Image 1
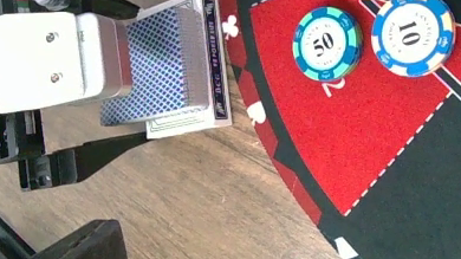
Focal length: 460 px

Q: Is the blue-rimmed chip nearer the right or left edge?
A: right
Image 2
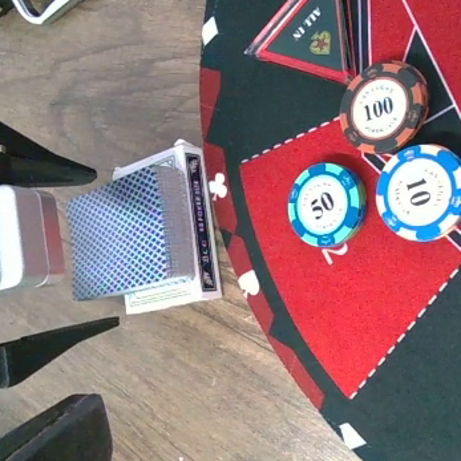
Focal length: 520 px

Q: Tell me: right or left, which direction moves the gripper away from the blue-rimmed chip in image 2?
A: left
